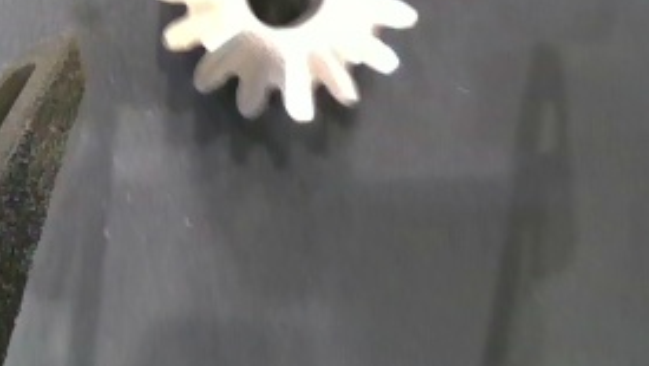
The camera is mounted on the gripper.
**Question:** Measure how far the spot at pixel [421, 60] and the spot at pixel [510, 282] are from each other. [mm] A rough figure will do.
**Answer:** approx. 60 mm

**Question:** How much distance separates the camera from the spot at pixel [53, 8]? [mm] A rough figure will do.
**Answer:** approx. 162 mm

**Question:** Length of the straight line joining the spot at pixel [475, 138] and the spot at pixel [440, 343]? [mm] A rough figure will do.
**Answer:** approx. 52 mm

